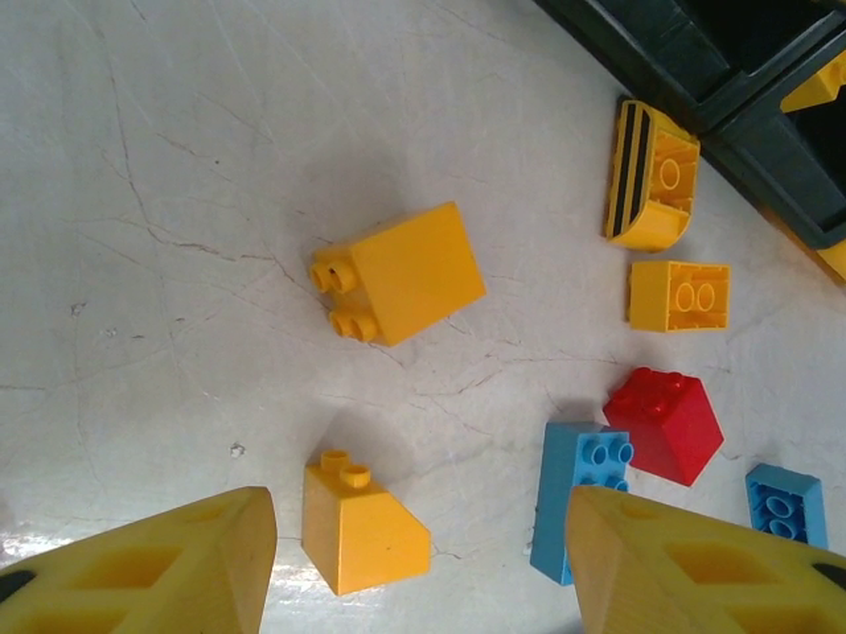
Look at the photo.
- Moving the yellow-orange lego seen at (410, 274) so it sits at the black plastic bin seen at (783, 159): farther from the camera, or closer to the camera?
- farther
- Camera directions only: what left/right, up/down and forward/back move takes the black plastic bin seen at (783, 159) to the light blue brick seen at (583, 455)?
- left: 4.0 inches; down: 5.1 inches; back: 1.0 inches
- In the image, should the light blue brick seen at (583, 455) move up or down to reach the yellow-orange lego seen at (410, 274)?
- up
